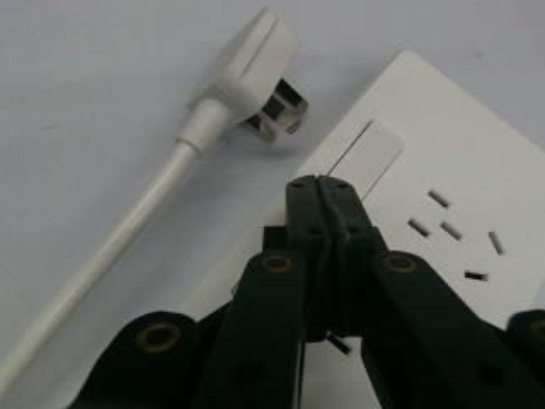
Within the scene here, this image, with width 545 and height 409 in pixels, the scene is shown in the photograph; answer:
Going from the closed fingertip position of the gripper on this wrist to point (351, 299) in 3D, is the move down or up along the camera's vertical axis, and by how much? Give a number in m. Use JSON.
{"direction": "down", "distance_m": 0.018}

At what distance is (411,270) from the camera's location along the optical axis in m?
0.071

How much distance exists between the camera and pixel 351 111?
12.4 cm

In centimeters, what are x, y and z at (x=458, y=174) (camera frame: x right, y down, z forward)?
(6.3, -1.0, 12.2)

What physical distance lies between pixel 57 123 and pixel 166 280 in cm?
7.2

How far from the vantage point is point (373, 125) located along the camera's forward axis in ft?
0.404

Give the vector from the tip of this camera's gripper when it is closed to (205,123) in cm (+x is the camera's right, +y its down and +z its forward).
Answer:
(-3.6, -2.7, 0.5)

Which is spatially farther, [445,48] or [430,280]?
[445,48]

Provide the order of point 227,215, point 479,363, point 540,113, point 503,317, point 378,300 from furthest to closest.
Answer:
1. point 540,113
2. point 227,215
3. point 503,317
4. point 378,300
5. point 479,363

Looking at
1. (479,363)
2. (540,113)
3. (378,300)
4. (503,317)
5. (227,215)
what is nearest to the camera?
(479,363)

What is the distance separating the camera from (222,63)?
12.3 centimetres

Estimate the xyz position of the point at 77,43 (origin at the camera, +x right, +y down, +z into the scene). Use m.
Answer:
(-0.077, -0.064, 0.150)

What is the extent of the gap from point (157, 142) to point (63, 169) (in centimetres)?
3.4

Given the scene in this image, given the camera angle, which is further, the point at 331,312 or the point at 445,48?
the point at 445,48

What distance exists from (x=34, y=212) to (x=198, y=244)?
5.7 cm

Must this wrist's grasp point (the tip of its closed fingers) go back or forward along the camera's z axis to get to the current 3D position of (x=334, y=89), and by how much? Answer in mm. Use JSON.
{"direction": "forward", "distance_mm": 44}

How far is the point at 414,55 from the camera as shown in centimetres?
13.3

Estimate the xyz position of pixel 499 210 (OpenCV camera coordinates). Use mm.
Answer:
(77, 2, 120)

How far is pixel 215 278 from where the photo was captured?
0.106 metres

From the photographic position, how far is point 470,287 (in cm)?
11.2

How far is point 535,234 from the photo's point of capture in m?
0.119

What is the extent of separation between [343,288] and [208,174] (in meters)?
0.079

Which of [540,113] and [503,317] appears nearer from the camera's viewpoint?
[503,317]

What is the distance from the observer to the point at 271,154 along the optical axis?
0.145 m

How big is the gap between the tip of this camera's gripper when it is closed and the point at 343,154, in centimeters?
2.2

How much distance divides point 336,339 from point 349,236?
4.3cm

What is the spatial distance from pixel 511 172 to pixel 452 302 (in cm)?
8.6
